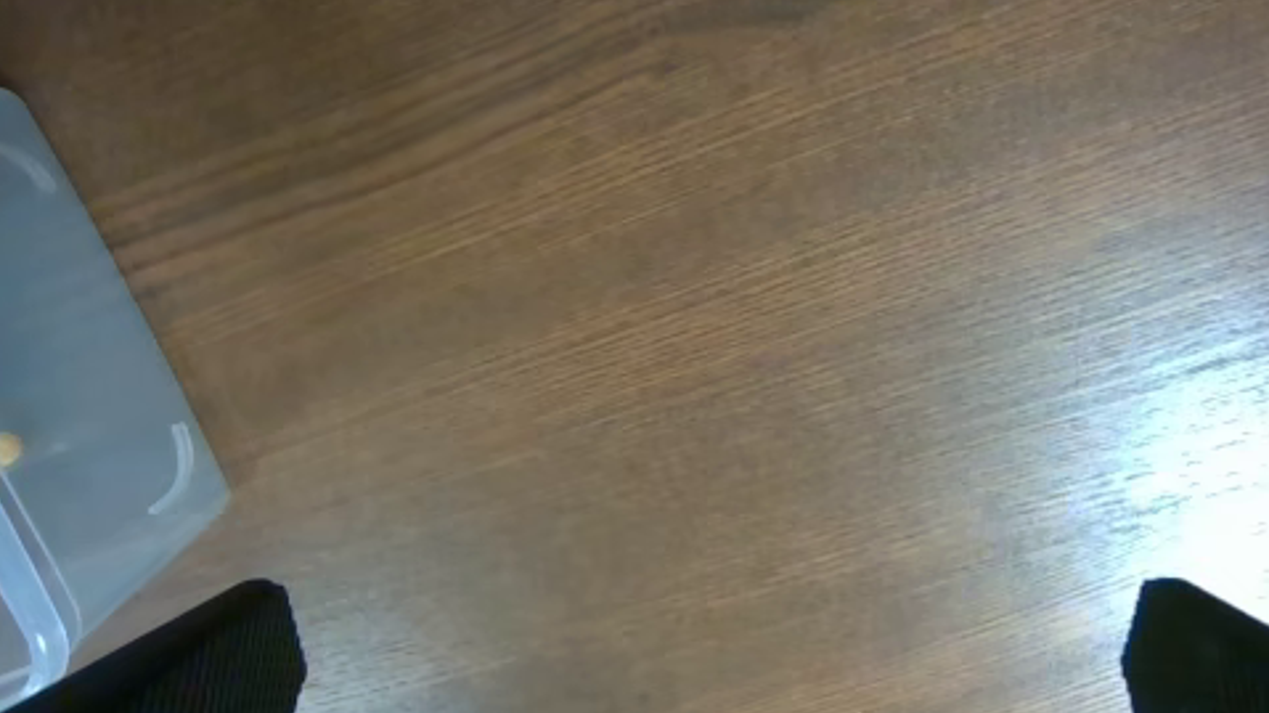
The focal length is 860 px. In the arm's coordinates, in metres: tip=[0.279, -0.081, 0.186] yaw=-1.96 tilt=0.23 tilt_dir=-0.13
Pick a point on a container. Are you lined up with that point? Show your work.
Container: pixel (38, 481)
Spot straight below the gripper: (738, 293)
Offset right in the image: about -0.189 m
Offset up in the image: about -0.042 m
Image right, in the arm's axes = (cos(yaw), sin(yaw)) = (cos(-1.96), sin(-1.96)) = (-0.379, -0.925)
Image up, in the arm's axes = (-sin(yaw), cos(yaw)) = (0.925, -0.379)
Move = offset right * image right + offset up * image up = -0.189 * (-0.379, -0.925) + (-0.042) * (0.925, -0.379) = (0.033, 0.191) m
New position = tip + move = (0.279, -0.081) + (0.033, 0.191) = (0.312, 0.110) m
Length of the move = sqrt(0.033^2 + 0.191^2) = 0.194 m
Lined up (within 0.02 m)? 0.194 >= 0.02, so no
